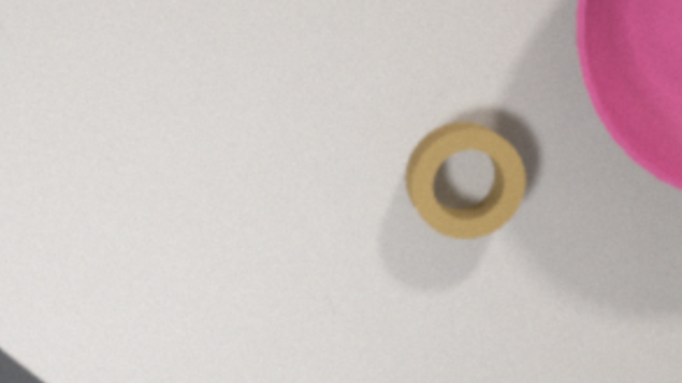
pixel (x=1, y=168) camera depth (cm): 46.0
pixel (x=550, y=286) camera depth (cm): 49.8
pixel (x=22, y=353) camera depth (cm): 48.2
